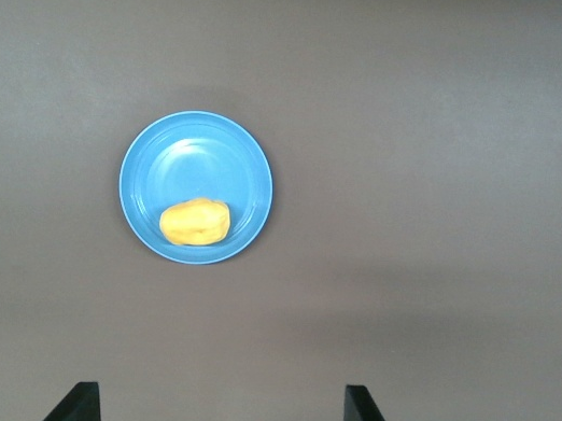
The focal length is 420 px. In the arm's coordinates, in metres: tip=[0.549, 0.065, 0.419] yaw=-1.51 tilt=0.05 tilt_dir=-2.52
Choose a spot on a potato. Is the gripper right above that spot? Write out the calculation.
Potato: pixel (195, 222)
Going straight down, the gripper lands at: (234, 239)
Offset right in the image ≈ -0.047 m
Offset up in the image ≈ 0.027 m
Image right, in the arm's axes = (cos(yaw), sin(yaw)) = (cos(-1.51), sin(-1.51)) = (0.061, -0.998)
Image up, in the arm's axes = (-sin(yaw), cos(yaw)) = (0.998, 0.061)
Move = offset right × image right + offset up × image up = -0.047 × (0.061, -0.998) + 0.027 × (0.998, 0.061) = (0.024, 0.049) m
New position = tip + move = (0.549, 0.065) + (0.024, 0.049) = (0.573, 0.114) m
Distance to move = √(0.024² + 0.049²) = 0.055 m
Lined up (within 0.02 m)? 0.055 ≥ 0.02, so no
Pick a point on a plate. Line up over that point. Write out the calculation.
Plate: pixel (198, 159)
Going straight down, the gripper lands at: (234, 239)
Offset right in the image ≈ -0.046 m
Offset up in the image ≈ 0.105 m
Image right, in the arm's axes = (cos(yaw), sin(yaw)) = (cos(-1.51), sin(-1.51)) = (0.061, -0.998)
Image up, in the arm's axes = (-sin(yaw), cos(yaw)) = (0.998, 0.061)
Move = offset right × image right + offset up × image up = -0.046 × (0.061, -0.998) + 0.105 × (0.998, 0.061) = (0.102, 0.052) m
New position = tip + move = (0.549, 0.065) + (0.102, 0.052) = (0.651, 0.117) m
Distance to move = √(0.102² + 0.052²) = 0.114 m
Already lined up (within 0.02 m)? 0.114 ≥ 0.02, so no
